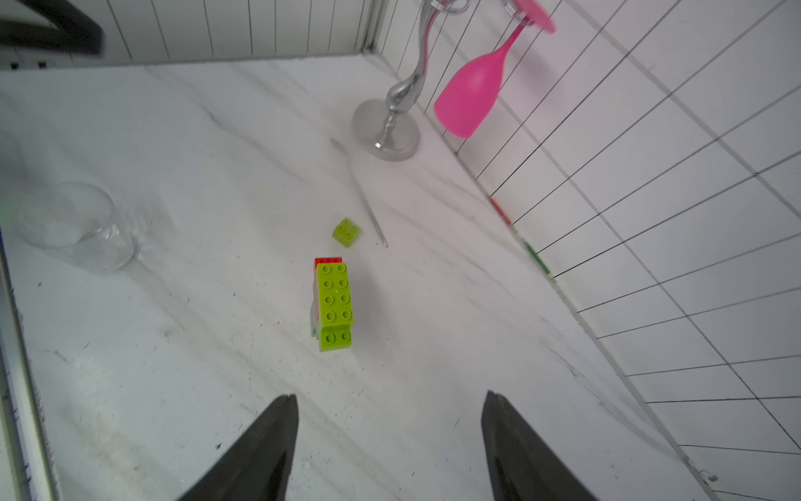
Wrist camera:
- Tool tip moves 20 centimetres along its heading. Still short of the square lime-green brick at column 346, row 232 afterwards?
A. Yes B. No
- A. Yes
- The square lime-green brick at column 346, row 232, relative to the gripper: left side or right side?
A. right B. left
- B. left
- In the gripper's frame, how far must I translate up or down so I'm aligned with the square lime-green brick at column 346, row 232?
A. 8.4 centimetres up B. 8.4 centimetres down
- B. 8.4 centimetres down
